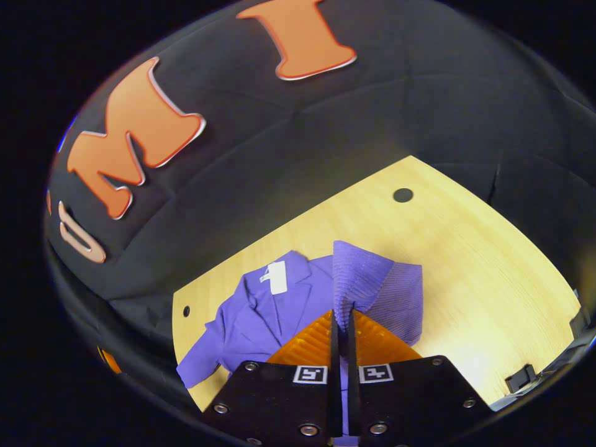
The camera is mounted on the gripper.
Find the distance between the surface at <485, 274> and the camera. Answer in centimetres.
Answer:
22.6 cm
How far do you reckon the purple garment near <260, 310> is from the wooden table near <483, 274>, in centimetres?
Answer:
48.9 cm
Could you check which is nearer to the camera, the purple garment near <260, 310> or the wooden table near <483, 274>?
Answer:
The wooden table
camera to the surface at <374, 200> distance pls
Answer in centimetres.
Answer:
49.4 cm
